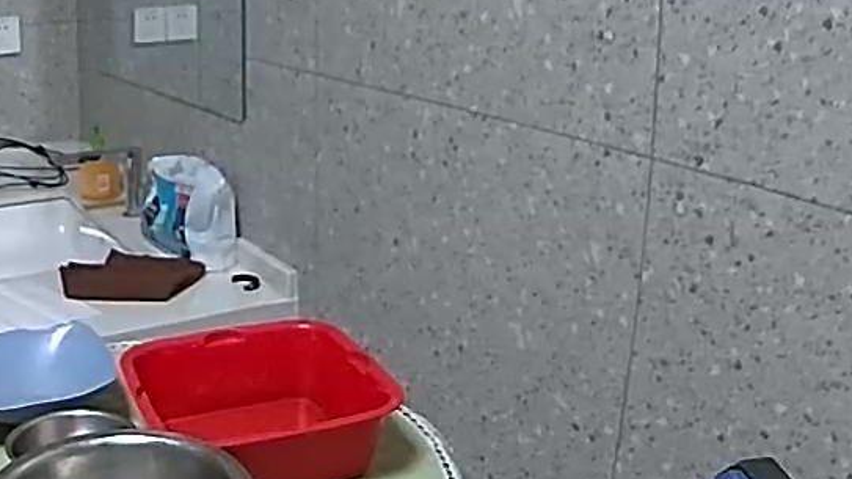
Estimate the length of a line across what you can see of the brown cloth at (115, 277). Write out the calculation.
True span ≈ 23.0 cm
Opposite edges: (60, 277), (201, 277)
Span in the image = 201 − 60 = 141 px
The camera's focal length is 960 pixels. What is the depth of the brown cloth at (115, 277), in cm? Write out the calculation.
Distance = focal length × true span / span in the image = 960 × 23.0 / 141 = 156.6 cm
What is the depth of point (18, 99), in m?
2.31
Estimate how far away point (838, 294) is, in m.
0.66
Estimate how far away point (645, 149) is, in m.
0.83
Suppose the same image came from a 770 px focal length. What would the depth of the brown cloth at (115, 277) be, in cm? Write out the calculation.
Distance = focal length × true span / span in the image = 770 × 23.0 / 141 = 125.6 cm
